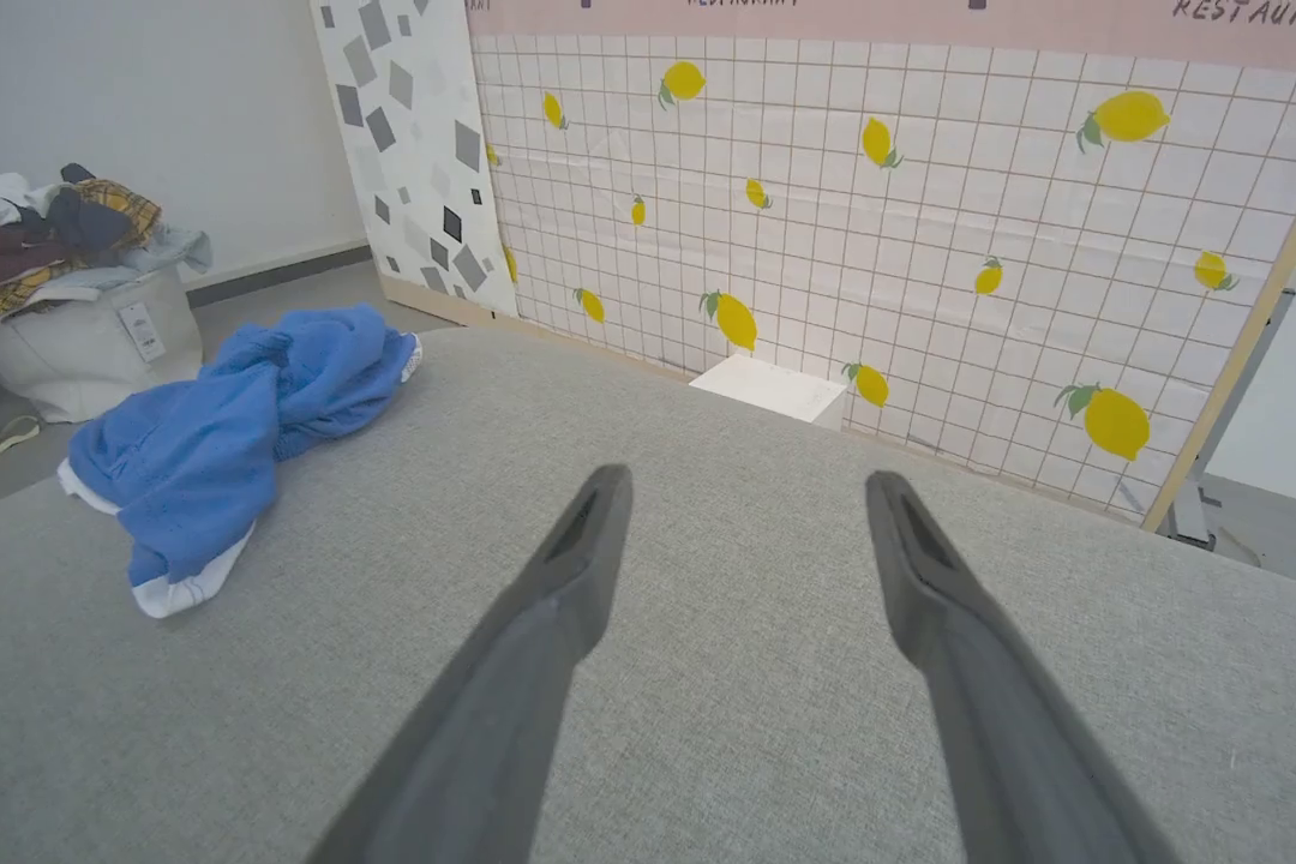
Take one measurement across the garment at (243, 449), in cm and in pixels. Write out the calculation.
Real size: about 22.2 cm
Edges: (124, 526), (417, 338)
Size in pixels = sqrt((417 - 124)^2 + (526 - 338)^2) = 348 px
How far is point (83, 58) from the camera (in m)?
1.228
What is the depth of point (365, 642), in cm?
26.4
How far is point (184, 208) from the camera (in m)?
1.487
